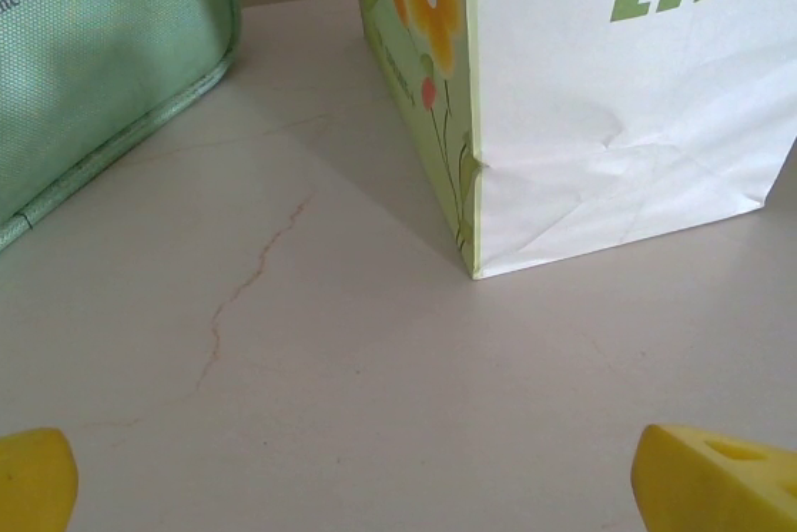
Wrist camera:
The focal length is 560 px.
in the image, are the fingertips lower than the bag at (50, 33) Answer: Yes.
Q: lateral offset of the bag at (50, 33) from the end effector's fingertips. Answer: Left by 0.129 metres.
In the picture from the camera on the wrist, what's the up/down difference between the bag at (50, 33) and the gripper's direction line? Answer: Up by 0.051 metres.
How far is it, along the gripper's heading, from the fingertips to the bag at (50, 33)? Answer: 0.187 metres.
